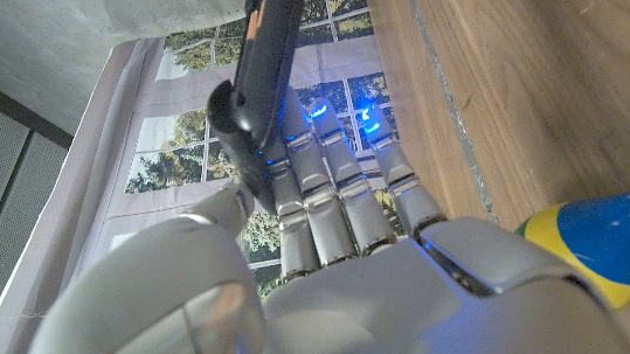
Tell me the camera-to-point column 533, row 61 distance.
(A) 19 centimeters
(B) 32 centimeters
A
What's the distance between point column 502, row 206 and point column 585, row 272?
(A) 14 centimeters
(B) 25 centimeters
A
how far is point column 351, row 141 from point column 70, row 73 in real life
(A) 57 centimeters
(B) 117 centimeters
B
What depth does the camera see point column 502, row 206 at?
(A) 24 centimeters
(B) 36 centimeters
A
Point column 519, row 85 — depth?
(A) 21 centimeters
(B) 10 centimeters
A
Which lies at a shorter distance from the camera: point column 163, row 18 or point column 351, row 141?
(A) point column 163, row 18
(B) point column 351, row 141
B
